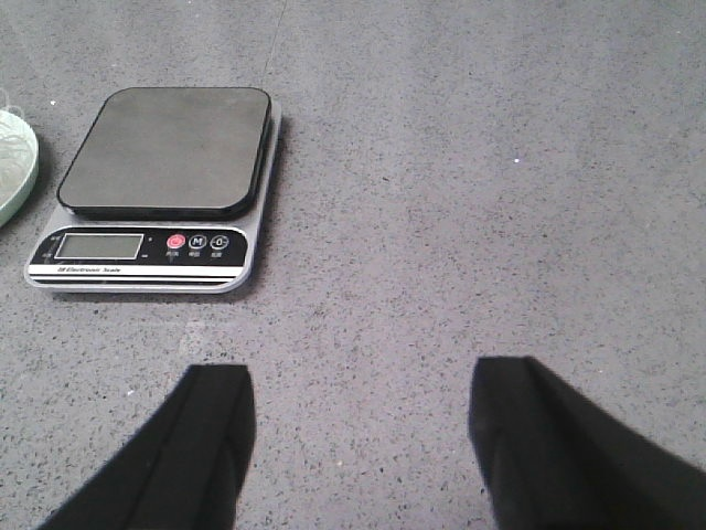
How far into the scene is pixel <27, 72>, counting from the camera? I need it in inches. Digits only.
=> 21.7
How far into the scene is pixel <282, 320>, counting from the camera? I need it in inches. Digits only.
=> 13.7
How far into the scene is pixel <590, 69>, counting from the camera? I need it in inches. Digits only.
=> 20.6
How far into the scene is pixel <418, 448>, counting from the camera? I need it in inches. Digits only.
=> 11.5
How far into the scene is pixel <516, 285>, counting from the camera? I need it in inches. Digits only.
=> 14.2
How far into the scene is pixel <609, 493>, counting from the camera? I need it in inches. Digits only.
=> 2.9
